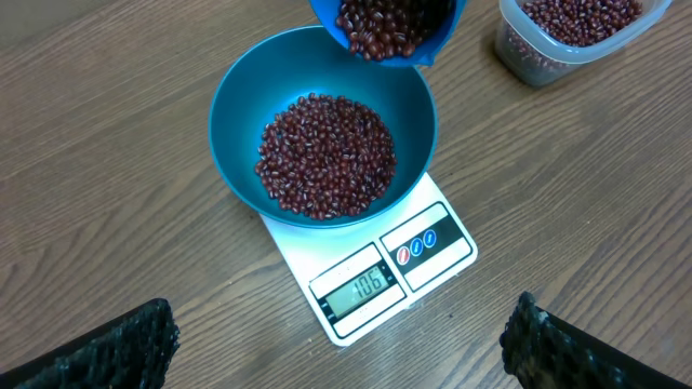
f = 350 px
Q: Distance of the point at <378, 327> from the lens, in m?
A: Roughly 0.310 m
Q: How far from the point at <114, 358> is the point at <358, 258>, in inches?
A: Roughly 9.6 in
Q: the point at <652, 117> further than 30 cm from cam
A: Yep
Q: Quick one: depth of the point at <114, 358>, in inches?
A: Roughly 2.9 in
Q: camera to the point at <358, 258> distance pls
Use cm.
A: Roughly 30.9 cm
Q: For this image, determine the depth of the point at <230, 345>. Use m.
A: Roughly 0.304 m
